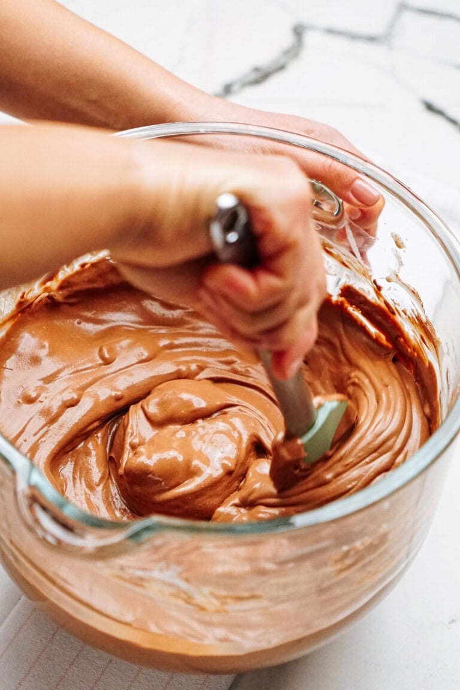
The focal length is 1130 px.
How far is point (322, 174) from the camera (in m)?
0.901
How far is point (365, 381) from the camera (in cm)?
87.9
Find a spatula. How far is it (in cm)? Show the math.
Position in the image: (294, 388)
Edge pixels: (218, 197), (321, 454)
Size in the image = sqrt((321 - 218)**2 + (454 - 197)**2) = 277 px
Real size ~ 19.0 cm
Distance = focal length * real size / size in the image = 1130 * 19.0 / 277 = 77.5 cm
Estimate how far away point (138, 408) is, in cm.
88.9
